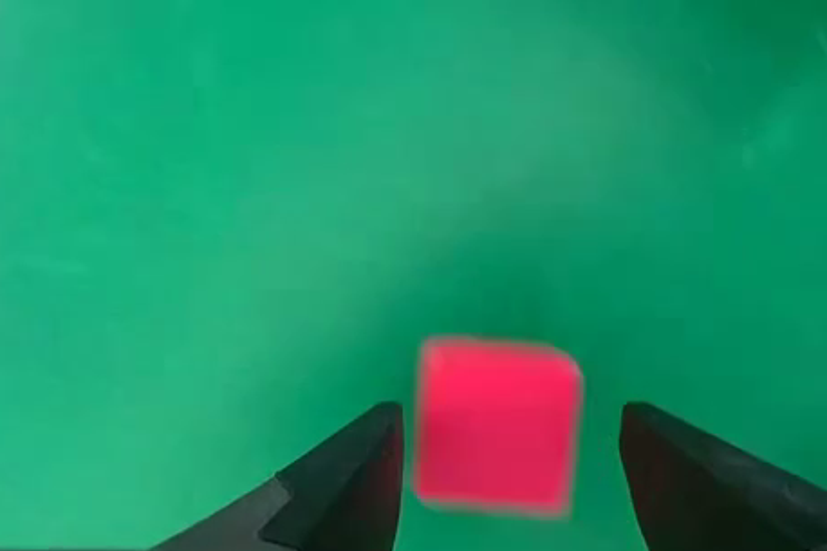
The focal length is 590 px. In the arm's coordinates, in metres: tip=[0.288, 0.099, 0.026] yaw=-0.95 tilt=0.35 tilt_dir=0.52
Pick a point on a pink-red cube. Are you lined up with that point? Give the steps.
Pink-red cube: pixel (493, 425)
Spot straight below the gripper: (497, 412)
Gap right in the picture ≈ 0.000 m
Gap up in the picture ≈ -0.004 m
Picture right, in the arm's axes = (cos(yaw), sin(yaw)) = (cos(-0.95), sin(-0.95)) = (0.582, -0.813)
Picture up, in the arm's axes = (-sin(yaw), cos(yaw)) = (0.813, 0.582)
Move = gap right * picture right + gap up * picture up = 0.000 * (0.582, -0.813) + (-0.004) * (0.813, 0.582) = (-0.003, -0.002) m
New position = tip + move = (0.288, 0.099) + (-0.003, -0.002) = (0.285, 0.097) m
Distance to move = sqrt((-0.003)^2 + (-0.002)^2) = 0.004 m
Lined up (within 0.02 m)? 0.004 < 0.02, so yes
